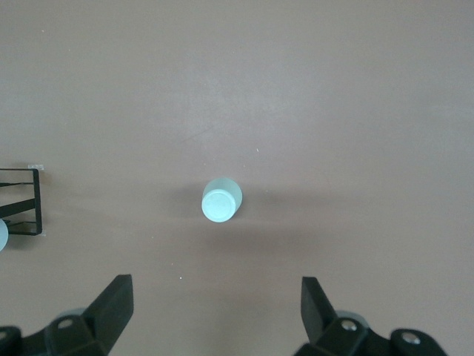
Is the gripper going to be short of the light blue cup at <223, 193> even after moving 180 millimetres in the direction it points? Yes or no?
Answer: Yes.
